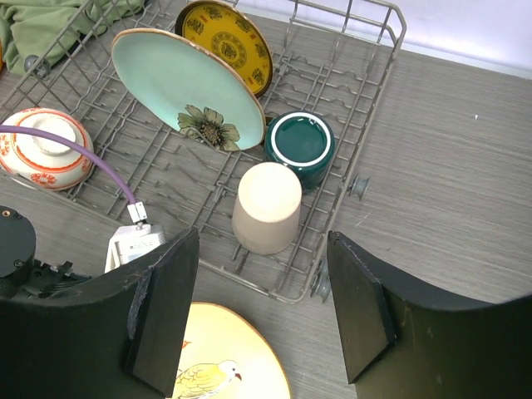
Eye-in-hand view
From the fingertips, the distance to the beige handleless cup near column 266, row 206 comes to 0.156 m.
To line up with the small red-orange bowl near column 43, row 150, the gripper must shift left.
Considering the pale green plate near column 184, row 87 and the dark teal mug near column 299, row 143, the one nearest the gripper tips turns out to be the dark teal mug.
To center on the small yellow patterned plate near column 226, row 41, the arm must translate left.
